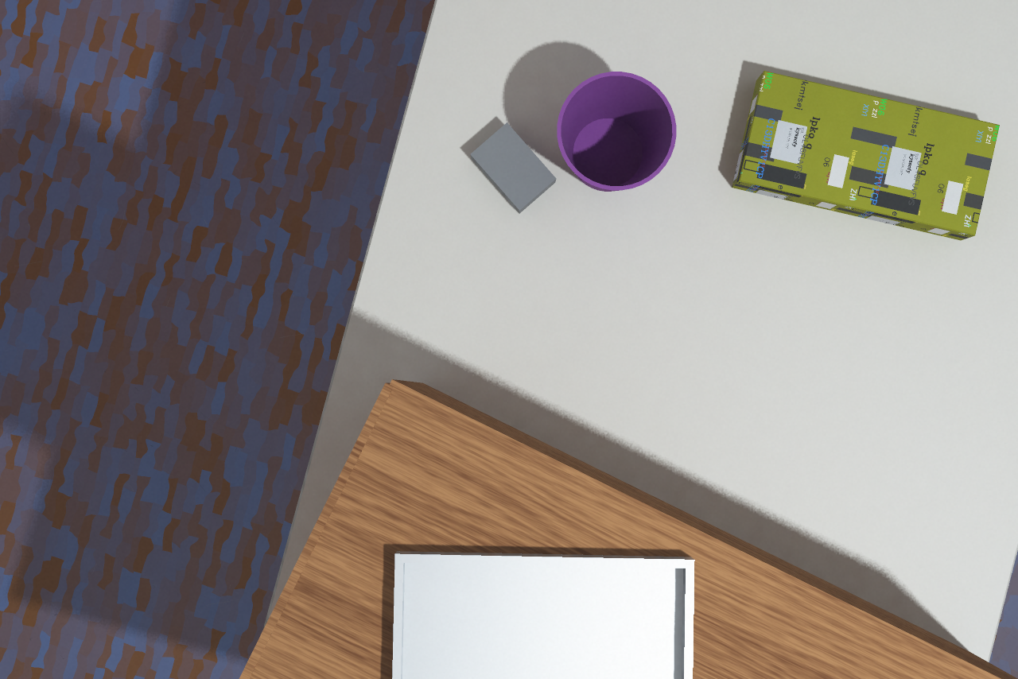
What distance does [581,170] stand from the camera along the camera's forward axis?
3.878 feet

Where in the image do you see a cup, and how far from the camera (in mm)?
(616,131), 1183 mm

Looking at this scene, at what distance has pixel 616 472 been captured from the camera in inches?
46.36

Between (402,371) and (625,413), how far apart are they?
0.581ft

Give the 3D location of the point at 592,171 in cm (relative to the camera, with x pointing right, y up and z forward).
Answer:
(6.5, 13.2, 118.2)

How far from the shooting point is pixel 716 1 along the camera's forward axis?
119.1 cm

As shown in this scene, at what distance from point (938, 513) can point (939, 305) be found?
16.2 cm

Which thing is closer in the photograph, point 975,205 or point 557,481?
point 557,481

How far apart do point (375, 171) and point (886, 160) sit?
986 mm

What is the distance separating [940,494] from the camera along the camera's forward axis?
1177mm

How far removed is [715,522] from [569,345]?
0.588 ft

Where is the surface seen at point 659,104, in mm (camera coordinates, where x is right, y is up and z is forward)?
(110, 171, 1097)

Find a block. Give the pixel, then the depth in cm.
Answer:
[513, 168], 116.4 cm

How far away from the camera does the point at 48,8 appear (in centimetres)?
202.1

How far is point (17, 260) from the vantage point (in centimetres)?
200.9

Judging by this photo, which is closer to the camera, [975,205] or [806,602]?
[806,602]

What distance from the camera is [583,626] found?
864 millimetres

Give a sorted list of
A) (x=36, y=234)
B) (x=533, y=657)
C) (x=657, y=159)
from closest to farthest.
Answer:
(x=533, y=657), (x=657, y=159), (x=36, y=234)

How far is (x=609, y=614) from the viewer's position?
86.4 centimetres
